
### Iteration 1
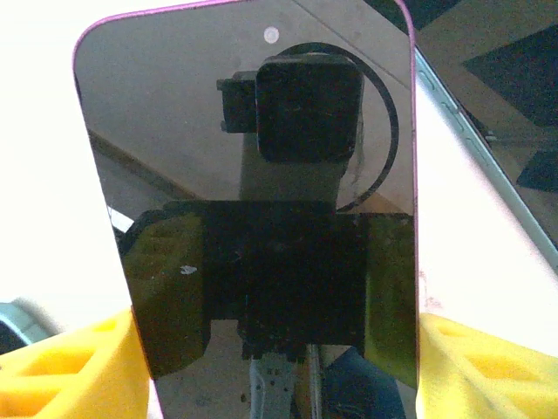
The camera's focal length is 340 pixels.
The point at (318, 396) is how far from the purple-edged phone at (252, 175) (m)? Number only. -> 0.060
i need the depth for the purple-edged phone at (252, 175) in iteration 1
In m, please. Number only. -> 0.072
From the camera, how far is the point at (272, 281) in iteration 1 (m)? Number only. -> 0.079

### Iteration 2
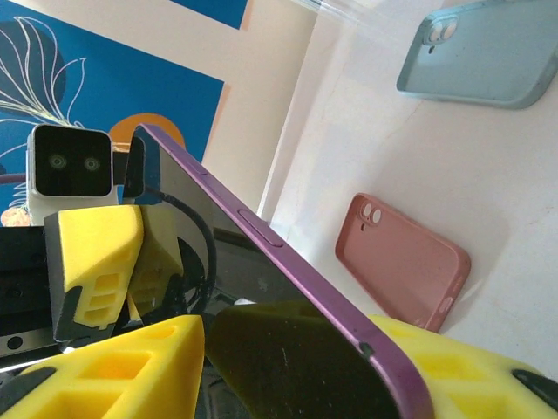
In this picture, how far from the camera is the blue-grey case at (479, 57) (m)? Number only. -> 0.254
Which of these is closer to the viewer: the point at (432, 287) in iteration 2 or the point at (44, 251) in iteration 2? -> point at (44, 251) in iteration 2
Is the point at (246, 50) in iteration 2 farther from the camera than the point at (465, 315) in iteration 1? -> yep

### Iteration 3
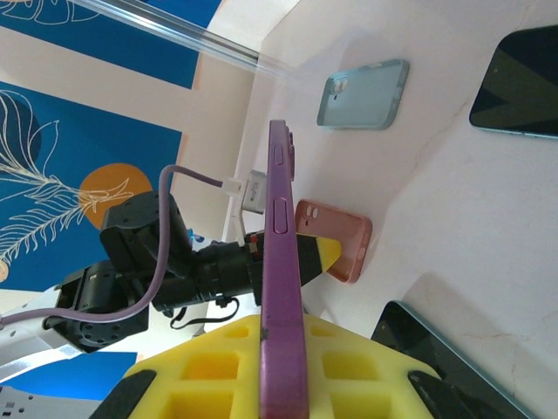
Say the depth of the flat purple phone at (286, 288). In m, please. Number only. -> 0.080
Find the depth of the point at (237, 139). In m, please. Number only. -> 0.904
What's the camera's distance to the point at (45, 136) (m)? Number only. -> 0.716

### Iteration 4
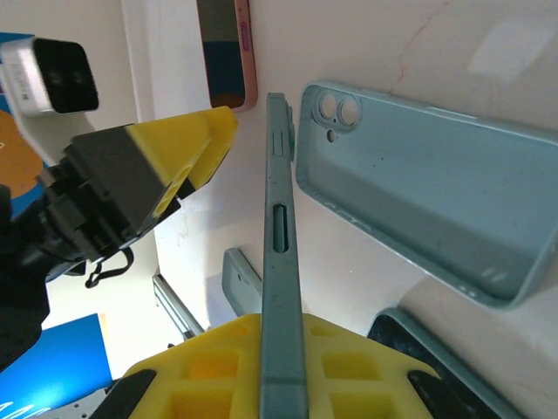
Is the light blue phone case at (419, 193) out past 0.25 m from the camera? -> nope
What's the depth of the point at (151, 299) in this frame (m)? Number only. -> 0.793

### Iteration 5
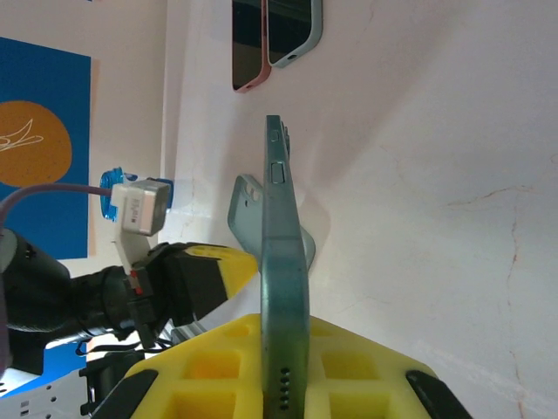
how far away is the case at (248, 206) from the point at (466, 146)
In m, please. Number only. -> 0.252
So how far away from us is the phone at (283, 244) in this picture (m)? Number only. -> 0.064
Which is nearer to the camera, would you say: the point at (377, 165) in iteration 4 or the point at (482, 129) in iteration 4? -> point at (482, 129) in iteration 4
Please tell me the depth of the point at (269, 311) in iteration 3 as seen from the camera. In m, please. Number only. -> 0.074
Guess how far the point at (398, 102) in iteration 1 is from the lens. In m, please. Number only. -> 0.068
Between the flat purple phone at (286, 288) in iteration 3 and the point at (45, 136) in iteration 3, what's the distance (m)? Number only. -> 0.821
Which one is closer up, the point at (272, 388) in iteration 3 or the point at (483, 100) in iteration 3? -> point at (272, 388) in iteration 3
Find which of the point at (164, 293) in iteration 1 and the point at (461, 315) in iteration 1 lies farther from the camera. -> point at (461, 315) in iteration 1
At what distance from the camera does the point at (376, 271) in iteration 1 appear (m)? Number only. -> 0.078
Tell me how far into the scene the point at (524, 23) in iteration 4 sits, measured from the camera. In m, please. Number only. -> 0.123
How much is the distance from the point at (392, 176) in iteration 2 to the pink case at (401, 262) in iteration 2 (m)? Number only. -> 0.086
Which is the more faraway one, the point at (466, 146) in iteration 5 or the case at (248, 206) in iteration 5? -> case at (248, 206) in iteration 5
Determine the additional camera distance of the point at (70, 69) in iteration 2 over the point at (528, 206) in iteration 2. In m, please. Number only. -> 0.431
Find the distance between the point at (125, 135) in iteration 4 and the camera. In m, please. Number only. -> 0.171
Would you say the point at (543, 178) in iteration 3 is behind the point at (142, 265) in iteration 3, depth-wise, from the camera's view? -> nope
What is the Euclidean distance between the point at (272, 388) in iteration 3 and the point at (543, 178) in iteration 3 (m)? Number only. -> 0.236
